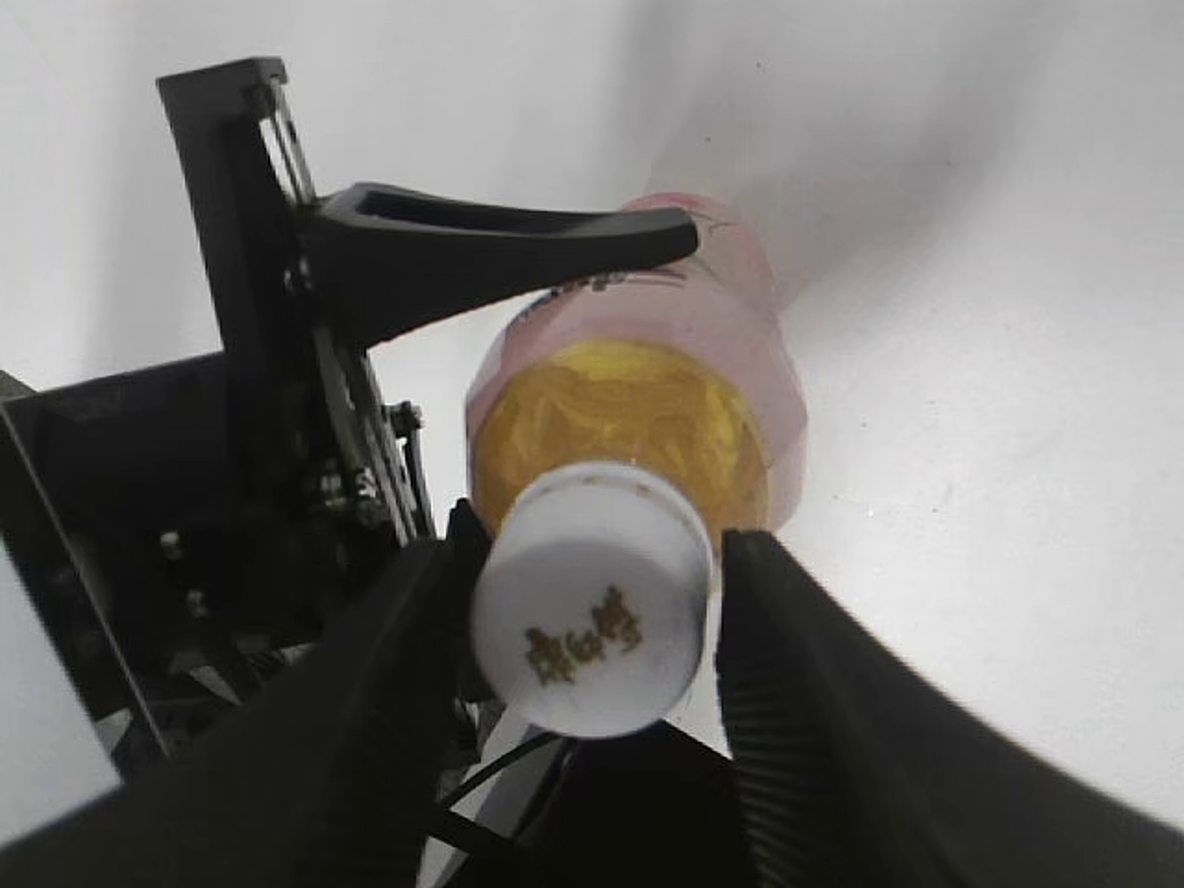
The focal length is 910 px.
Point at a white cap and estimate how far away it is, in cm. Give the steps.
Pixel: (594, 587)
Edge pixels: (571, 735), (611, 462)
Span in pixels = sqrt((611 - 571)^2 + (735 - 462)^2) = 276 px
Real span: about 3.6 cm
Distance = focal length * real span / span in pixels = 910 * 3.6 / 276 = 11.9 cm
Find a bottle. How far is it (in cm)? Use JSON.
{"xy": [635, 415], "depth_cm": 15.3}
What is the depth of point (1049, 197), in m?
0.268
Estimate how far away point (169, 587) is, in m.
0.167
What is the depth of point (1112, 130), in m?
0.257
